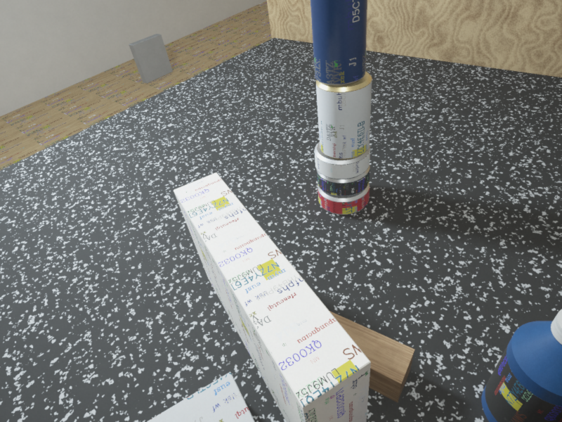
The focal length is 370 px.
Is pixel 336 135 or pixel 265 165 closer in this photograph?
pixel 336 135

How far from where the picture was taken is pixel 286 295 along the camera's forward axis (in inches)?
11.99

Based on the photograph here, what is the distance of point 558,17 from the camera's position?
81.6 centimetres

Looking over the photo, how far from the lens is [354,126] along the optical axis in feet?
1.66

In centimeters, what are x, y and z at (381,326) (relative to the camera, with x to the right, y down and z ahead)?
(12.2, 14.1, 45.3)

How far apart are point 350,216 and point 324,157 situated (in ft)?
0.37

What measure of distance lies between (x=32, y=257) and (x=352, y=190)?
0.54 m

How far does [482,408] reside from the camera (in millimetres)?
373

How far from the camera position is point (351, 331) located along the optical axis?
405 mm

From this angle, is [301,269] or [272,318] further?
[301,269]

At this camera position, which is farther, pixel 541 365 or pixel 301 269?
pixel 301 269

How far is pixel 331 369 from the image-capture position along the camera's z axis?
25.4 cm

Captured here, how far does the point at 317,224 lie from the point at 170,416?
349 millimetres

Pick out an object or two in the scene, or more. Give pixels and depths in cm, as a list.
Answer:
- box (275,311): 29.5 cm
- can (344,118): 49.7 cm

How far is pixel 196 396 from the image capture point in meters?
0.35

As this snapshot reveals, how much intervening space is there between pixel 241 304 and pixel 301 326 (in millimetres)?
55

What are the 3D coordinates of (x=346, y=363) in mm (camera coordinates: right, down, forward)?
(45, 105, 256)

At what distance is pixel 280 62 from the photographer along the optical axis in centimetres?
117.3
